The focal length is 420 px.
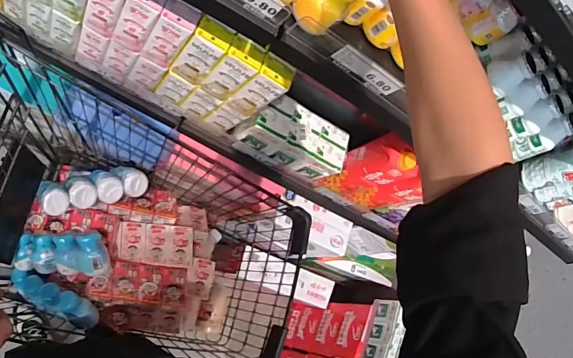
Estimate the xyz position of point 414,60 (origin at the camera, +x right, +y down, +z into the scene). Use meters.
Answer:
(0.098, -0.083, 0.291)

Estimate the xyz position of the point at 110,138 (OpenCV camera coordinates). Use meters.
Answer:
(-0.360, -0.078, 0.799)

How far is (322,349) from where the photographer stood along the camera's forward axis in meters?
1.237

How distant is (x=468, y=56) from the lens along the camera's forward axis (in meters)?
0.272

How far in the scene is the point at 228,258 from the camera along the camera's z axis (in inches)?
54.60

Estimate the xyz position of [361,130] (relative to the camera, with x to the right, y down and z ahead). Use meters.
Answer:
(0.144, -0.087, 0.784)

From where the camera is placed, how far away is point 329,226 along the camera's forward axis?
1.079 m

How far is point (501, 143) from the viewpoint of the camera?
26.4 centimetres

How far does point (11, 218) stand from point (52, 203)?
0.320ft

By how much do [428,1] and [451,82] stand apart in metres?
0.064

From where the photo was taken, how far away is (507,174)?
24.6 centimetres

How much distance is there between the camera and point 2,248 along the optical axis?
64.9 centimetres

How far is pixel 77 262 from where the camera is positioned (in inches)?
26.73

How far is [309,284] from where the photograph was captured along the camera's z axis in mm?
1299
